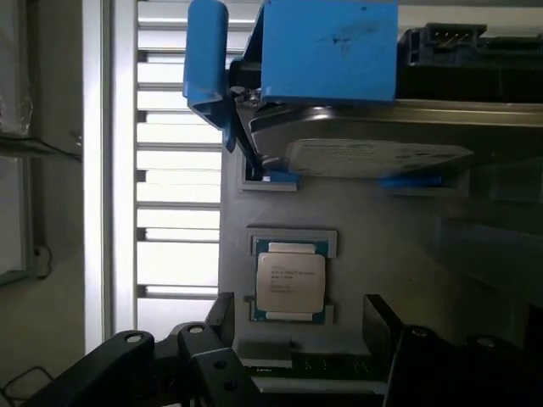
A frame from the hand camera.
Pick the nearer of the surface at (377, 58) and the surface at (220, 216).

The surface at (377, 58).

Checking: how far is the surface at (43, 277) from the surface at (356, 107)?

About 128 cm.

Find the distance between the surface at (441, 170) and the camera.

About 16 cm.

What's the camera's distance to the surface at (281, 229)?

About 21 cm.

What's the z-distance of the surface at (23, 237) from the camera?

About 98 cm.

